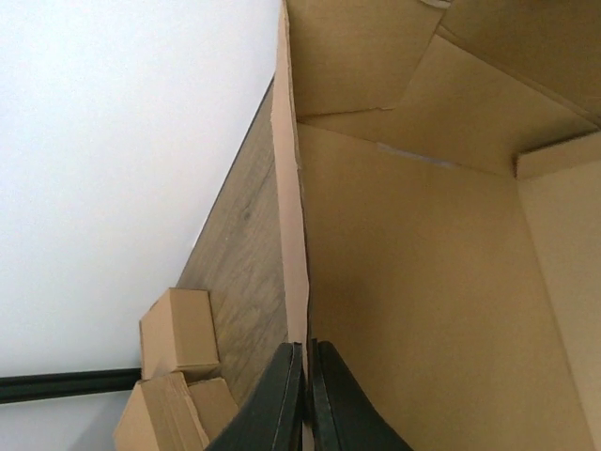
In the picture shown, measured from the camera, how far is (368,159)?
166 millimetres

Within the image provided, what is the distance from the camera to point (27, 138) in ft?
1.437

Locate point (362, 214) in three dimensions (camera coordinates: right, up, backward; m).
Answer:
(0.025, 0.006, -0.154)

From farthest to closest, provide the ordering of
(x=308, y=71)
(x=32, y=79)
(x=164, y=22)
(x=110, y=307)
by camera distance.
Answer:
(x=110, y=307)
(x=164, y=22)
(x=32, y=79)
(x=308, y=71)

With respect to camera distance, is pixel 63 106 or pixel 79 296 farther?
pixel 79 296

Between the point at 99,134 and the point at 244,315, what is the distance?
302 mm

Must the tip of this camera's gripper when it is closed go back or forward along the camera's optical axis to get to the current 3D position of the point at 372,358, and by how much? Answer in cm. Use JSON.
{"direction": "forward", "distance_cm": 4.0}

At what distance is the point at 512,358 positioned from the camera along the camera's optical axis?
0.165 meters

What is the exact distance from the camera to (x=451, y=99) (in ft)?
0.537

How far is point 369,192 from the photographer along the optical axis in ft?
0.524

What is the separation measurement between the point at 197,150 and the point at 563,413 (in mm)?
521

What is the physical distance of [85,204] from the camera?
0.512 meters

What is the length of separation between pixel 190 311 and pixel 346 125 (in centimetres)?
42.0

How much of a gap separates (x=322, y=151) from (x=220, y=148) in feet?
1.482

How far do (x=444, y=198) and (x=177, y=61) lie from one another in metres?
0.436

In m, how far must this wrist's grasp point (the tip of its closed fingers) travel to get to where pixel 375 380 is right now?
0.051

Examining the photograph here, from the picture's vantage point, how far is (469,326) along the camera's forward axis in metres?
0.156

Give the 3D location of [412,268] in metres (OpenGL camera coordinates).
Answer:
(0.045, -0.016, -0.154)

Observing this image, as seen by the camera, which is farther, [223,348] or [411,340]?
[223,348]

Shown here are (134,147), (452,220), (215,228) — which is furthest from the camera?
(215,228)

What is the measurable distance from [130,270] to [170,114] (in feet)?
0.868

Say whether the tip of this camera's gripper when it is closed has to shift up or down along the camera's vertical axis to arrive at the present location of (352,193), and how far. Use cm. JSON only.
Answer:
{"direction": "up", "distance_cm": 5.0}

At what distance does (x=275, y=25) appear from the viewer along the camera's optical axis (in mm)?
523

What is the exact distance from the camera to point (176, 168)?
0.556m

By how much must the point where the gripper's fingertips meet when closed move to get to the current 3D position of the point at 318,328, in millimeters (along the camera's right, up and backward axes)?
(5, -1, -37)

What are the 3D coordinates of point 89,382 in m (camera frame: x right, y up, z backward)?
(-0.387, -0.277, -0.656)

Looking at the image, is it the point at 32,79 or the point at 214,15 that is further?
the point at 214,15
